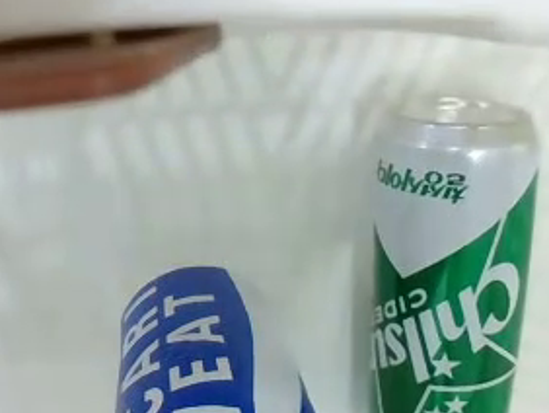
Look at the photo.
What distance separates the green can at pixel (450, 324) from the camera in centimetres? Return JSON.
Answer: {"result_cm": 21}
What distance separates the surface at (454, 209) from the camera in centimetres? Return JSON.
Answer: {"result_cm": 20}
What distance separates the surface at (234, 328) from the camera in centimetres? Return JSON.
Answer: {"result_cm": 16}
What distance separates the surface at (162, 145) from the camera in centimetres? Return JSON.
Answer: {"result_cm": 23}
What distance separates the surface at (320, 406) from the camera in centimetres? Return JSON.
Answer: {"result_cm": 27}
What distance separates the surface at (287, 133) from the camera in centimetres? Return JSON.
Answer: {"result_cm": 24}
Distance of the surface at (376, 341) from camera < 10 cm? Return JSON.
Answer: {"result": false}
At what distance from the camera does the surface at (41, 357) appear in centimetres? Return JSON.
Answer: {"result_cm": 25}
